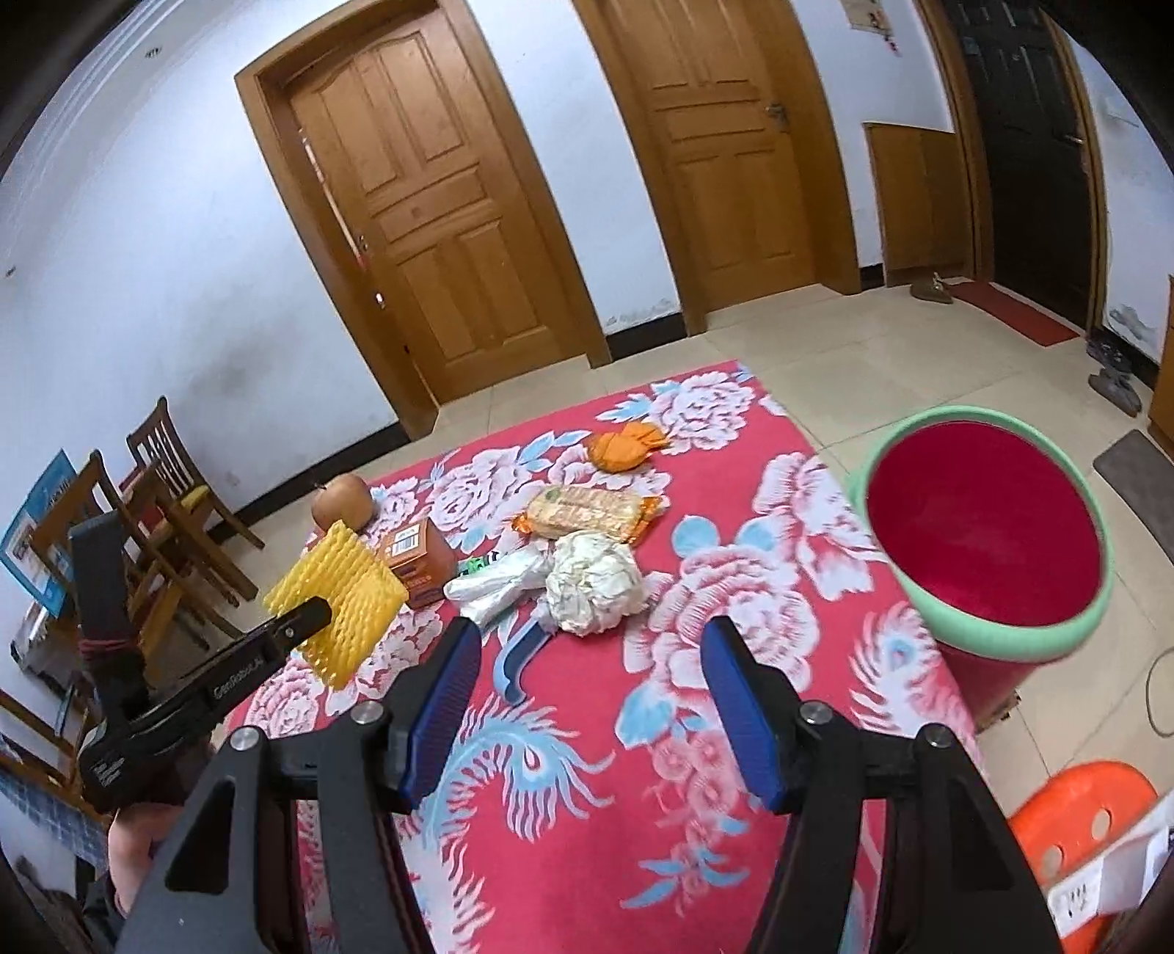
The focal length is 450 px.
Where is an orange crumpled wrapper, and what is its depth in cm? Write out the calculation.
Location: (624, 448)
Endpoints: (588, 459), (667, 435)
Size in the image = sqrt((667 - 588)**2 + (459 - 435)**2) = 83 px
Actual size ~ 7.2 cm
Distance from the camera = focal length * actual size / size in the image = 450 * 7.2 / 83 = 39.0 cm
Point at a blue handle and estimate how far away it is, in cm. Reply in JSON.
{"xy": [522, 650], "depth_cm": 27.3}
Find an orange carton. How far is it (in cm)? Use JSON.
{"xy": [419, 555], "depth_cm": 30.3}
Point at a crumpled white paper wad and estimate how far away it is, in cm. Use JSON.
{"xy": [595, 580], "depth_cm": 24.4}
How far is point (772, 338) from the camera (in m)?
1.639
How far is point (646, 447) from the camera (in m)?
0.360
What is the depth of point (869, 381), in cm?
124.7
